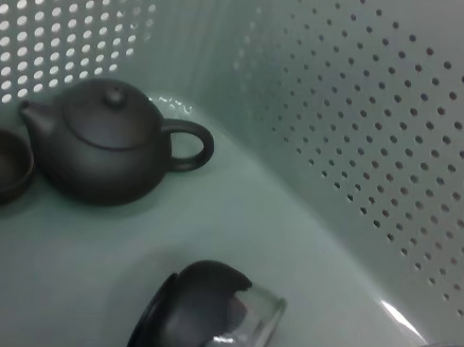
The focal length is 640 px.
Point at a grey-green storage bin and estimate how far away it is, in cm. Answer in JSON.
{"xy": [269, 21], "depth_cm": 36.7}
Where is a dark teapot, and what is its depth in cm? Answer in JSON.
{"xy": [100, 141], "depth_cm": 34.1}
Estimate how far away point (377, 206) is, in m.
0.356
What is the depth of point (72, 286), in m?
0.342
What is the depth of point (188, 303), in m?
0.253
